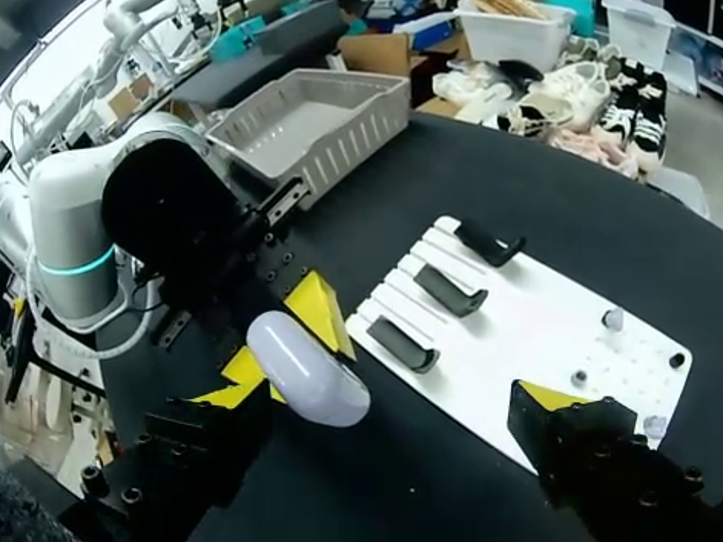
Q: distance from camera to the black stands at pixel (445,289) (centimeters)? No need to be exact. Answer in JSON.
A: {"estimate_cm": 26}
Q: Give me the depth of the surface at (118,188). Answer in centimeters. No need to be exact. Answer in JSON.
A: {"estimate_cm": 13}
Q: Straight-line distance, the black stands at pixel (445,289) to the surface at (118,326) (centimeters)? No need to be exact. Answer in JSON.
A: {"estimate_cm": 55}
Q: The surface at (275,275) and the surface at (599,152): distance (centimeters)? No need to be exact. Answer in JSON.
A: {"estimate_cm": 68}
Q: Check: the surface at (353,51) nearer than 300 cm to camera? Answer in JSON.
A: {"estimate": true}
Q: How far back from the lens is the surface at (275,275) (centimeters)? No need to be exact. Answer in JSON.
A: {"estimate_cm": 18}
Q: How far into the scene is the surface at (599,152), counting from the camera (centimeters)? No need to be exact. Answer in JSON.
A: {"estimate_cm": 51}
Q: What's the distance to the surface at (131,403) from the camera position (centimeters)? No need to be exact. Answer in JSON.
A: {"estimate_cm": 36}
